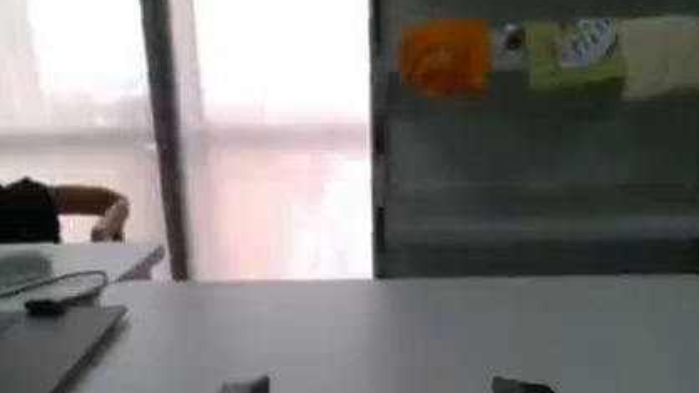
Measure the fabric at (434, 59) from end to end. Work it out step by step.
Actual size ≈ 18.4 cm
Edge pixels: (400, 59), (490, 59)
Size in the image = 490 − 400 = 90 px
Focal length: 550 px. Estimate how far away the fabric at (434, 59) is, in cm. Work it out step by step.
Distance = focal length × actual size ÷ size in the image = 550 × 18.4 ÷ 90 = 112.4 cm
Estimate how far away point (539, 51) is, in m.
1.12
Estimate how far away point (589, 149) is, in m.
1.52
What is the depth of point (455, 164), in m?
1.54
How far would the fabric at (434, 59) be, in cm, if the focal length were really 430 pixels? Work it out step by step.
Distance = focal length × actual size ÷ size in the image = 430 × 18.4 ÷ 90 = 87.9 cm
